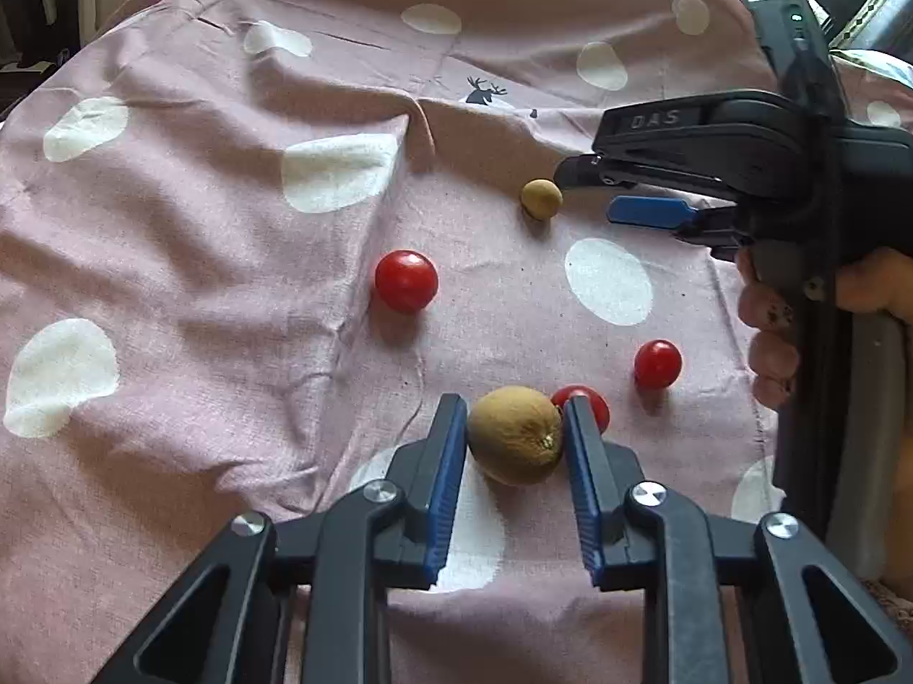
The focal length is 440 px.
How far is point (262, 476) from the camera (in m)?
0.111
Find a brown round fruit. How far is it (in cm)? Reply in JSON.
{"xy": [514, 436], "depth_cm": 10.6}
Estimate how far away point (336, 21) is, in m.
0.336
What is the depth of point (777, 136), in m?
0.106
